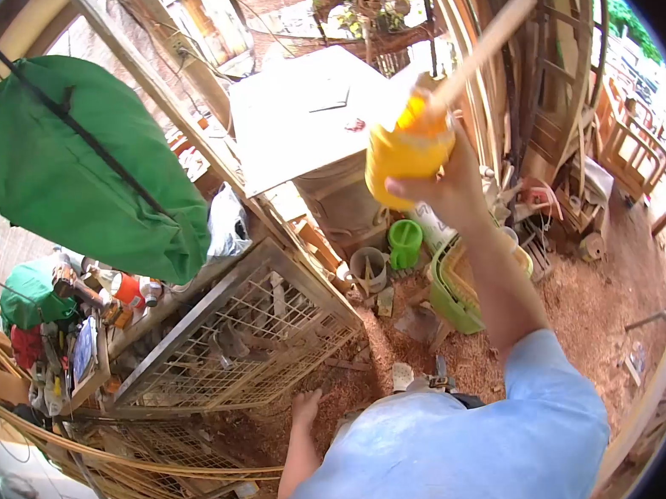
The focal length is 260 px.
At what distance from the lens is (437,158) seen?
23.2 cm

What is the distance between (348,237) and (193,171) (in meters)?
0.560

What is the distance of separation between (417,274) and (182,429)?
1.812 metres

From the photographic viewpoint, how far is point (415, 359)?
130.5 centimetres

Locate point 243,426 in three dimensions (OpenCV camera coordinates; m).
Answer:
(-0.535, 1.101, 1.274)

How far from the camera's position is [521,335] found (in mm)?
316

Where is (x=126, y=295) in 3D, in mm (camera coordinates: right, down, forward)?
(-497, 111, 478)

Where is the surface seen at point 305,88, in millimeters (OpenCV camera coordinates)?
(-57, -369, 513)

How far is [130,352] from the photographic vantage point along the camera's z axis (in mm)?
873

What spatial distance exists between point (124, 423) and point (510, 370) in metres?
1.690

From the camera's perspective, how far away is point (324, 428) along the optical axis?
3.924 feet

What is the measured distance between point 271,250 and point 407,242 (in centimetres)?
60.6

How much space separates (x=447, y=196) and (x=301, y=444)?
1.933ft

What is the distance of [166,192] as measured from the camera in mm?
233

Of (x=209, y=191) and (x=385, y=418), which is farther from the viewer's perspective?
(x=209, y=191)

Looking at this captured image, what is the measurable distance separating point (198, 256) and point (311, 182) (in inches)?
17.21

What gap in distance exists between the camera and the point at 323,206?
747 mm

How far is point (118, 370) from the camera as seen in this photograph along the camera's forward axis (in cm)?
87.7

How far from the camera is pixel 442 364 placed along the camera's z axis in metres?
1.251
